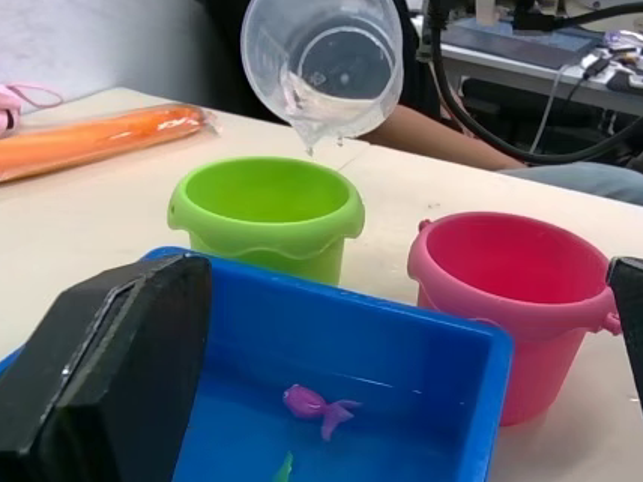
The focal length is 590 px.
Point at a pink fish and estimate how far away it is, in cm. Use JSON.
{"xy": [305, 403], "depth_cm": 31.9}
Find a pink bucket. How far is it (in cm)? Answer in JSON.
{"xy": [519, 275], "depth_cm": 37.9}
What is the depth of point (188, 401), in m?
0.085
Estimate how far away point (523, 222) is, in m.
0.365
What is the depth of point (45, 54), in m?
0.706
